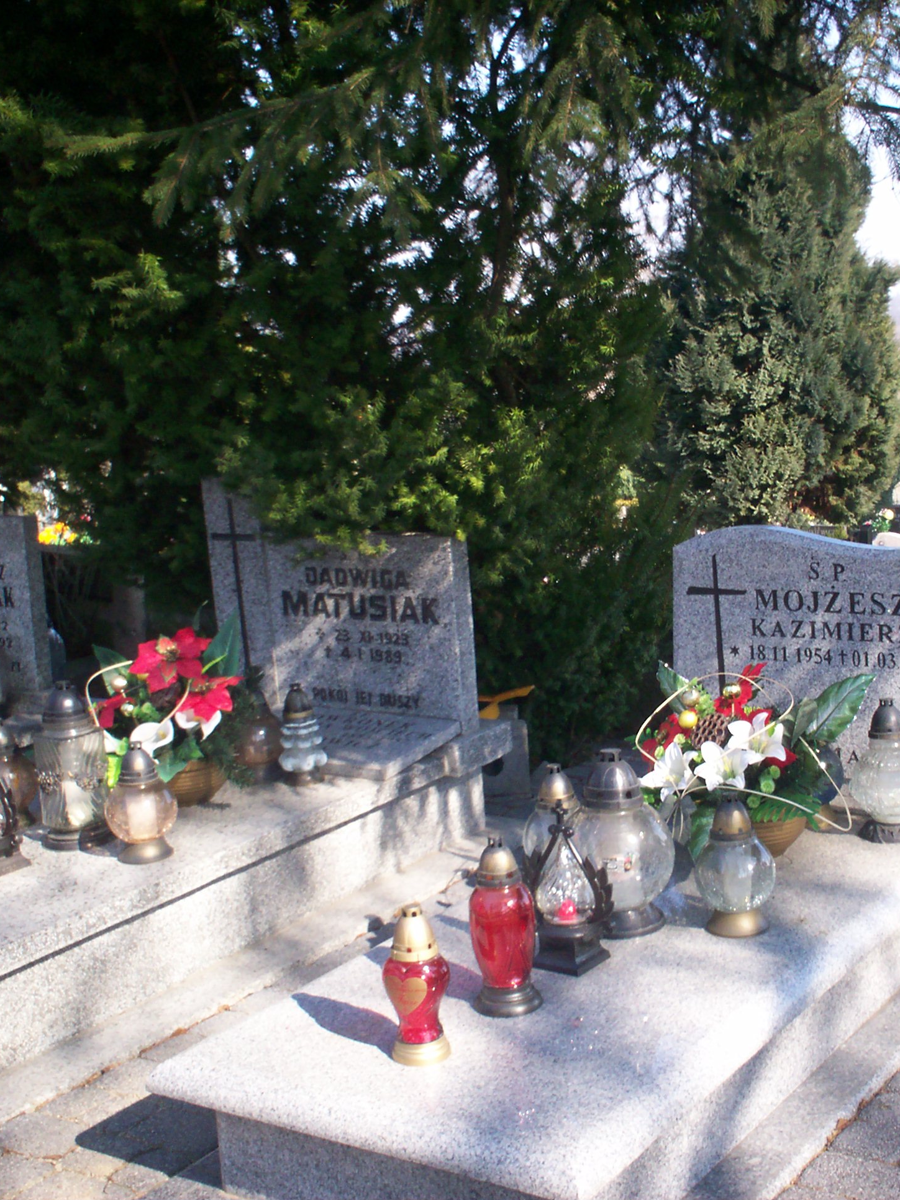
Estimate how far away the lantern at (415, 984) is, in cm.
283.5
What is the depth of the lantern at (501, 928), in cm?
302.7
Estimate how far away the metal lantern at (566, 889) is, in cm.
321.2
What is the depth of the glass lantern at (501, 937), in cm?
302.7
